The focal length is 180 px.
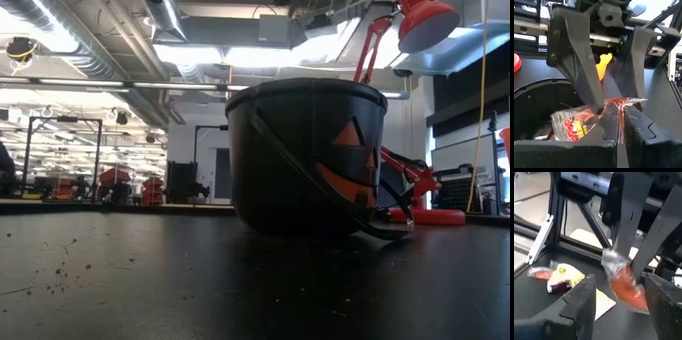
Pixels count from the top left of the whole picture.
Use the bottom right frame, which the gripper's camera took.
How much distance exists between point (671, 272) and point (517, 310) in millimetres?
398

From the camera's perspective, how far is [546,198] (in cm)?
332.1

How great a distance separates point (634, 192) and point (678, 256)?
392 mm

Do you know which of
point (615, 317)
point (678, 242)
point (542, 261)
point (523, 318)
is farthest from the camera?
point (542, 261)

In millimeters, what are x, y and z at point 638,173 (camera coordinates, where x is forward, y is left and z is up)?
(127, -29, 58)

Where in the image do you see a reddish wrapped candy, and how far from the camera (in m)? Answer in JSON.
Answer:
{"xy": [623, 288], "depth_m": 0.112}

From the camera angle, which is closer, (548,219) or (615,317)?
(615,317)

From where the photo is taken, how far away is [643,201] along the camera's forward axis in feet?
0.42

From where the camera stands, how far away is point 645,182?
12.6 cm

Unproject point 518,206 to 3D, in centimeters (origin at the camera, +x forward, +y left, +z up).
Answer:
(278.1, 119.9, 74.8)

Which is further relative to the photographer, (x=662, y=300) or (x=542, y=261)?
(x=542, y=261)

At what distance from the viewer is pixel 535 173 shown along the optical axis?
15.425 feet

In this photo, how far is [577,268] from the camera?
1.732 feet

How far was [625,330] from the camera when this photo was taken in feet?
1.27

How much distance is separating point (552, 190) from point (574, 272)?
229 mm

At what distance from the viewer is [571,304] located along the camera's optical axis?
0.07 metres

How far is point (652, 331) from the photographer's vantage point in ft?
1.31
